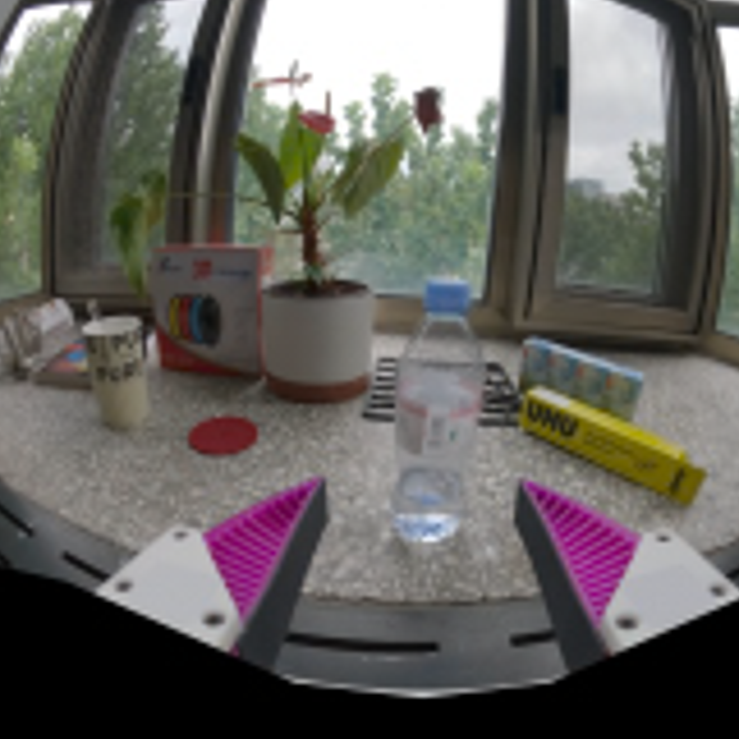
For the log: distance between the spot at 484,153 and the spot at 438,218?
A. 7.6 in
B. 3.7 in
A
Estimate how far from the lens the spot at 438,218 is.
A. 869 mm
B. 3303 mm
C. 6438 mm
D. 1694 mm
A
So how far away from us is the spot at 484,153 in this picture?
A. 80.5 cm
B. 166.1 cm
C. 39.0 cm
A
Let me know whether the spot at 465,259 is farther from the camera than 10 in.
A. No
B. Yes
B
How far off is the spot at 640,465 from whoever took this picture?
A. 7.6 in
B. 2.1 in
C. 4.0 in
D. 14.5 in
D
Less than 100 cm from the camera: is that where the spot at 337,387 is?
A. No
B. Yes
B
